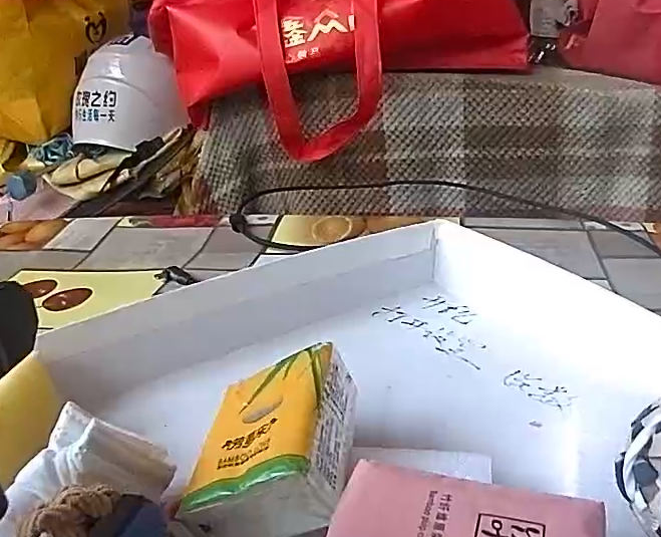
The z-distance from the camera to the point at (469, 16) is 58.5 centimetres.
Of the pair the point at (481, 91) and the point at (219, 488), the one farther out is the point at (481, 91).
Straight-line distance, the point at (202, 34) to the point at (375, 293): 41.5 centimetres.
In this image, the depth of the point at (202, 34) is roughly 62.3 centimetres.
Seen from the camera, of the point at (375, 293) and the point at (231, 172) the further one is the point at (231, 172).
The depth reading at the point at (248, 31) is 60.8 centimetres.
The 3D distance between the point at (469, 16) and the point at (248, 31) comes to 22.6 centimetres.
